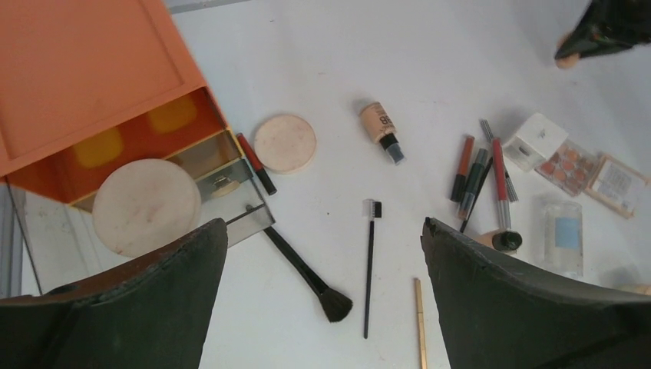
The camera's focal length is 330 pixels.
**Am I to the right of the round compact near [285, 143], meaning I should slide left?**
Yep

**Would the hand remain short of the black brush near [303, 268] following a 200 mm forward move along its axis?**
Nope

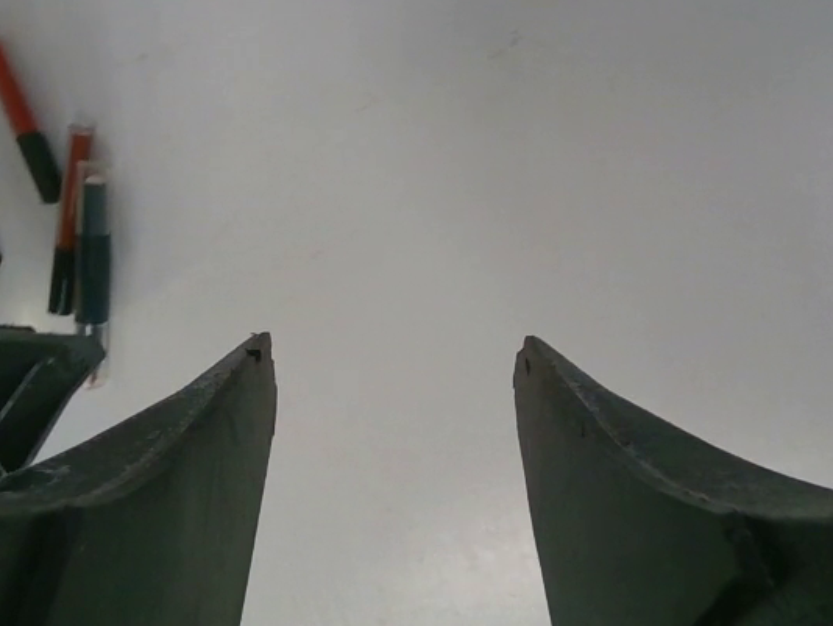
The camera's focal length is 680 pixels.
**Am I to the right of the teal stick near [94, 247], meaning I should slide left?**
Yep

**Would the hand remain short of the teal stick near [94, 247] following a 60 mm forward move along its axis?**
Yep

